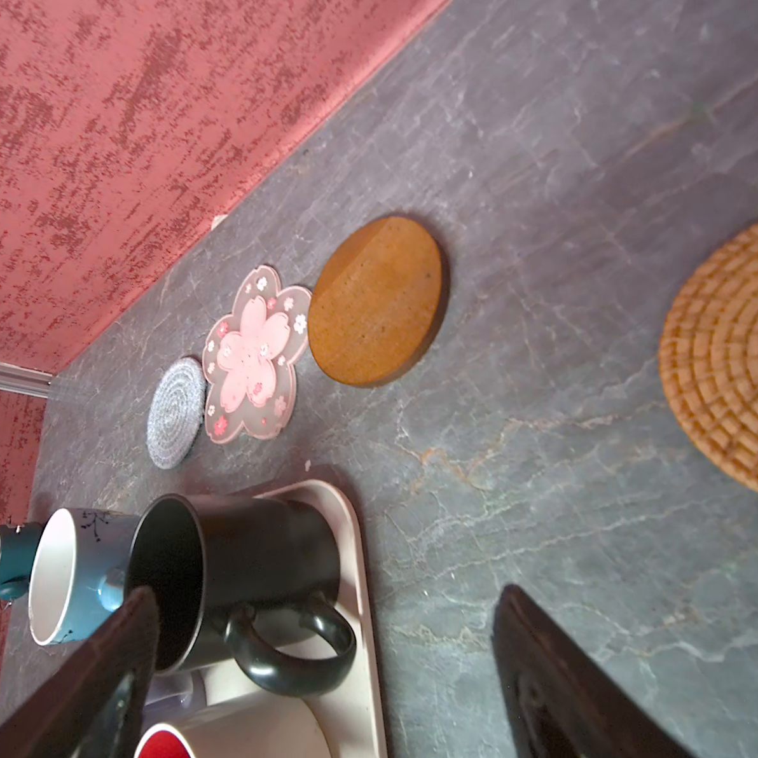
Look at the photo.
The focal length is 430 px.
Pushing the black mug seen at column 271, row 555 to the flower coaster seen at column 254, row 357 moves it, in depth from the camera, farther
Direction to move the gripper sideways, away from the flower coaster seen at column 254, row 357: right.
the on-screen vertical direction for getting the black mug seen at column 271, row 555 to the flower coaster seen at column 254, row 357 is up
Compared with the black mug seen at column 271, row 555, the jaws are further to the right in the image.
